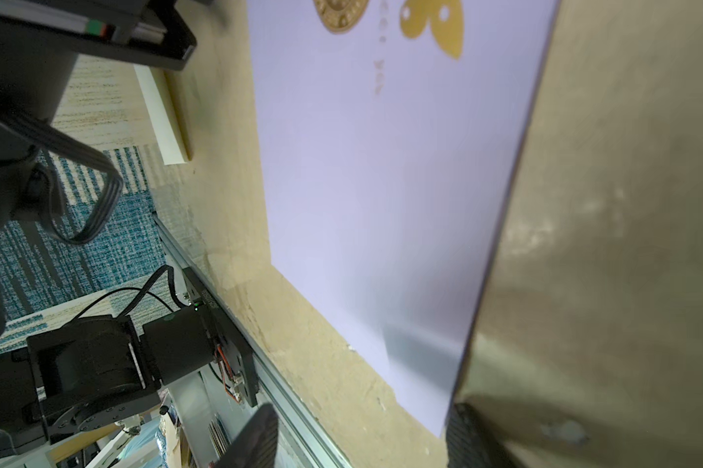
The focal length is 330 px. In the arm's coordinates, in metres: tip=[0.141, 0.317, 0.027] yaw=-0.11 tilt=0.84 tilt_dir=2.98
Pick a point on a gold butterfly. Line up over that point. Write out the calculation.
Gold butterfly: at (434, 3)
Going straight down, the gripper lands at: (415, 385)
Error right in the picture ≈ 0.001 m
Error up in the picture ≈ 0.098 m
Picture right, in the arm's axes = (cos(yaw), sin(yaw)) = (cos(-0.11), sin(-0.11)) = (0.994, -0.110)
Picture up, in the arm's axes = (-sin(yaw), cos(yaw)) = (0.110, 0.994)
Move = error right × picture right + error up × picture up = 0.001 × (0.994, -0.110) + 0.098 × (0.110, 0.994) = (0.012, 0.097) m
New position = tip + move = (0.141, 0.317) + (0.012, 0.097) = (0.153, 0.414) m
Length of the move = √(0.012² + 0.097²) = 0.098 m
Already lined up (within 0.02 m)? 0.098 ≥ 0.02, so no
